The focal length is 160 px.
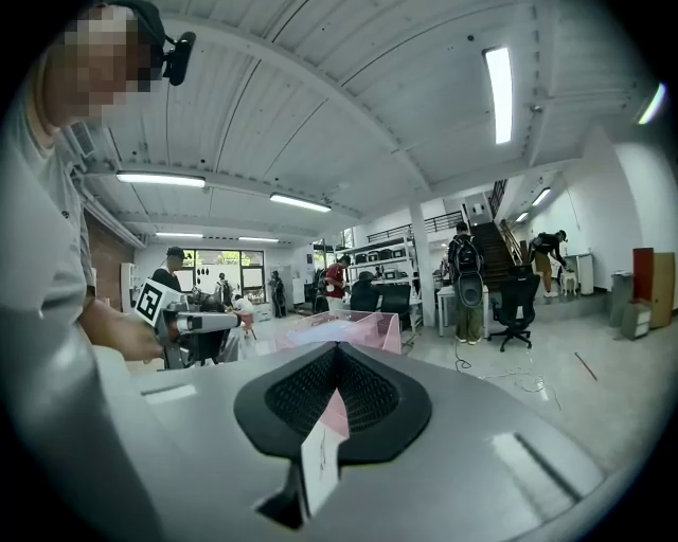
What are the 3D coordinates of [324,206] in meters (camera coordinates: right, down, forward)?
(-0.286, -1.083, 2.863)

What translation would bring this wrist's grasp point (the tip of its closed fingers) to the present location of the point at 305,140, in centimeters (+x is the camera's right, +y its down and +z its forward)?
(-42.0, -160.2, 156.2)

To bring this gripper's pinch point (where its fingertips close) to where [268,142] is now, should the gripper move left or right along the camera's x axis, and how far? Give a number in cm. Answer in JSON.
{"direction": "left", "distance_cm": 87.4}

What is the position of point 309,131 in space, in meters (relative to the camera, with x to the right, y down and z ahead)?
(-0.355, -1.567, 1.546)

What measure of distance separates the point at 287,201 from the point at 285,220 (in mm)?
1802

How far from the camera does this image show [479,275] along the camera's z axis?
69.64 inches

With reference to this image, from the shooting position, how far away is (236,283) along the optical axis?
484.2 centimetres

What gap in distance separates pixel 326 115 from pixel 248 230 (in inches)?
134.76

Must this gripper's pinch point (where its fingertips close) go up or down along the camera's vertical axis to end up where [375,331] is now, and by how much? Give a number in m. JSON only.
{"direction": "down", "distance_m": 0.197}

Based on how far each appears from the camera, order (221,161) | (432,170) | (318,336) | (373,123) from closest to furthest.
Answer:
1. (318,336)
2. (373,123)
3. (221,161)
4. (432,170)

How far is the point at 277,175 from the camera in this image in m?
2.272

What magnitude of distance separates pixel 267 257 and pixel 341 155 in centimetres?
401.9

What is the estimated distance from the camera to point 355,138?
1.711 meters

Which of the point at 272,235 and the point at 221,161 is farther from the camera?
the point at 272,235

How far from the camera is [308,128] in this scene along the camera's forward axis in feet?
4.918

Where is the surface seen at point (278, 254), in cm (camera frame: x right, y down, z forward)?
(-206.3, -36.0, 513.2)

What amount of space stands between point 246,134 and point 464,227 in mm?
3138

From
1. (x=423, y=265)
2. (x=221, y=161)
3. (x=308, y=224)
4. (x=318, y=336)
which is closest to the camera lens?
(x=318, y=336)

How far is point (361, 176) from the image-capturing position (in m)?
2.577

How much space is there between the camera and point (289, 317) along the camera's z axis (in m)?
4.962

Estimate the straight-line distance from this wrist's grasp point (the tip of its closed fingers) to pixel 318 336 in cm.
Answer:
50.9

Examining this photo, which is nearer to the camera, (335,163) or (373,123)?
(373,123)

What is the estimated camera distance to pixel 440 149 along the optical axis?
6.067 ft

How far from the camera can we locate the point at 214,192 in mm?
2291

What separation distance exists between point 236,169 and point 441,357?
388.8 centimetres

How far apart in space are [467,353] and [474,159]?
3.006 meters
